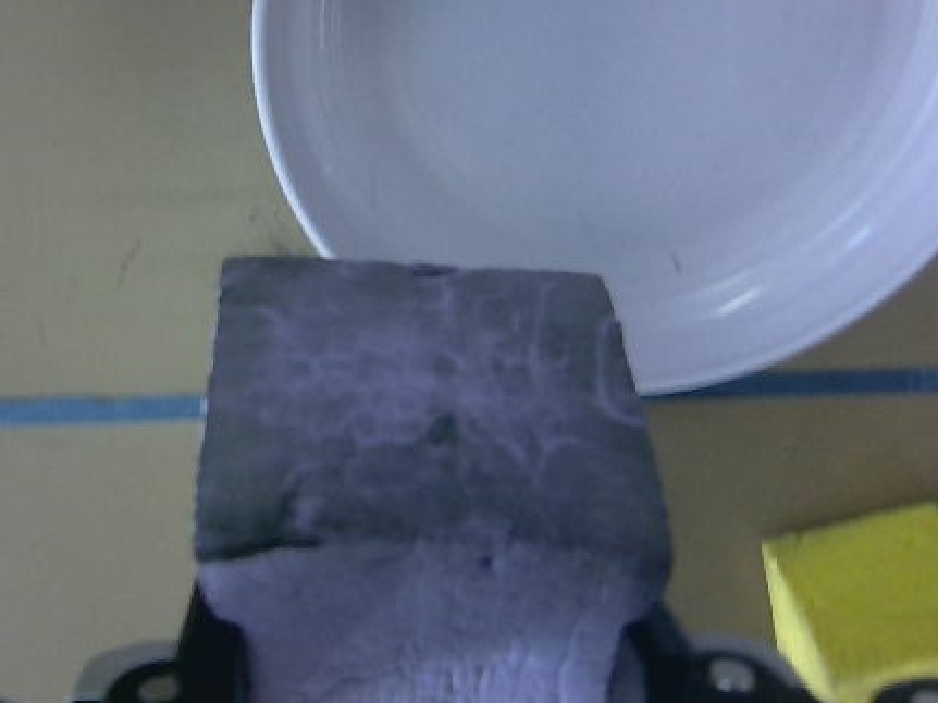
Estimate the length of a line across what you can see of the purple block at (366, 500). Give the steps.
Physical size: about 5.3 cm
Opposite edges: (196, 500), (664, 500)
Apparent size = 664 - 196 = 468 px
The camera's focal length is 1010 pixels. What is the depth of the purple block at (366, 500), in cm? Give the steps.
Distance from the camera = focal length * physical size / apparent size = 1010 * 5.3 / 468 = 11.4 cm
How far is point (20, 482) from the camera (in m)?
0.340
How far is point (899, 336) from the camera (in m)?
0.313
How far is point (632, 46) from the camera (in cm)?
27.3
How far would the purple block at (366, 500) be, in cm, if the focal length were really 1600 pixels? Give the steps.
Distance from the camera = focal length * physical size / apparent size = 1600 * 5.3 / 468 = 18.1 cm
